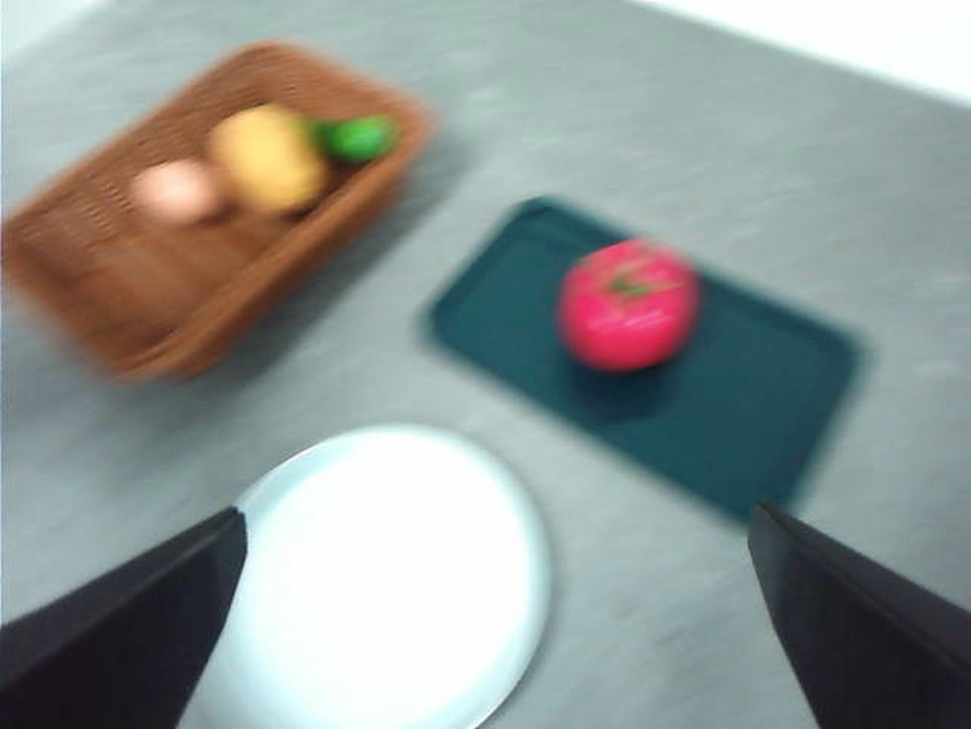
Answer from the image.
1. Still short of the dark tray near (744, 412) after the jaws advance 400 mm straight ahead? Return a boolean.
false
2. Side of the dark tray with respect to the end effector: left or right?
right
3. How far does the hand need to go straight ahead to be even with the tomato? Use mm.
287 mm
4. Which way is the tomato from the fingertips, left or right, and how far? Use mm.
79 mm right
